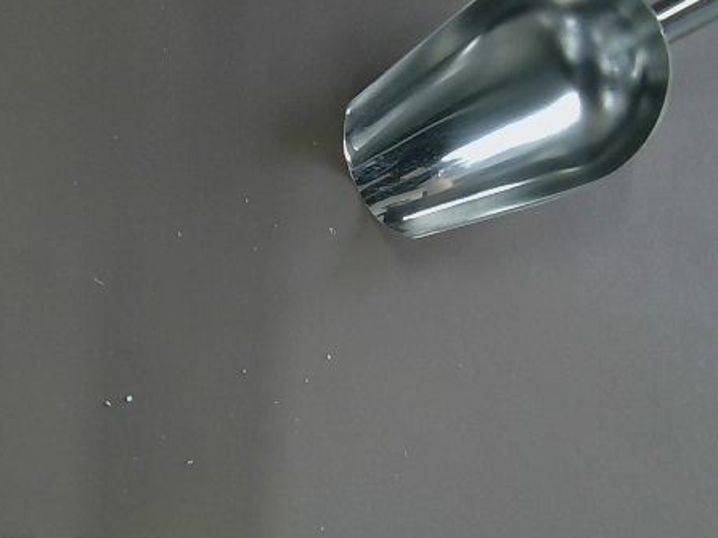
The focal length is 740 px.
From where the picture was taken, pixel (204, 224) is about 369 mm away.
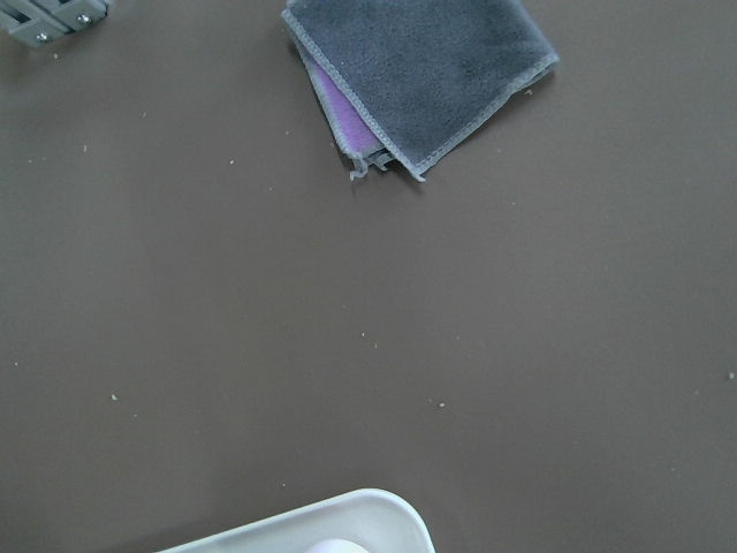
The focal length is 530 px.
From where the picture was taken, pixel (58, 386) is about 359 mm away.
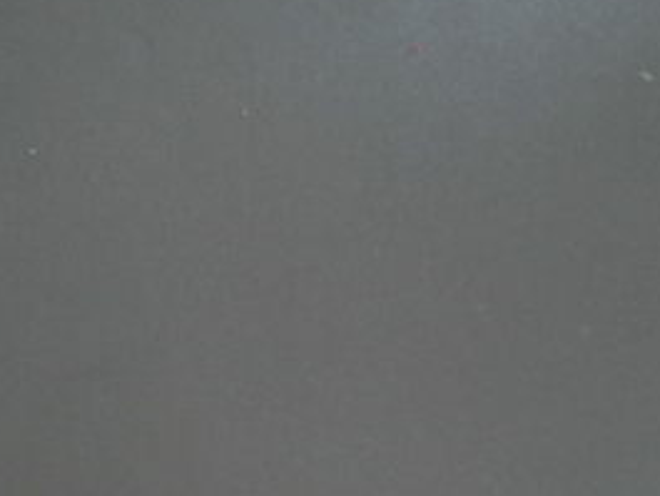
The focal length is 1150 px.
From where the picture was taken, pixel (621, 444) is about 217 mm away.
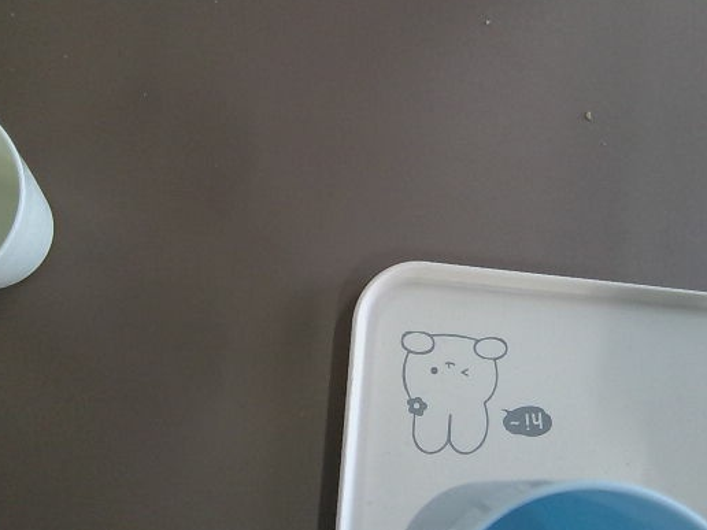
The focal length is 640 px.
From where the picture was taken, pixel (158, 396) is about 309 mm away.
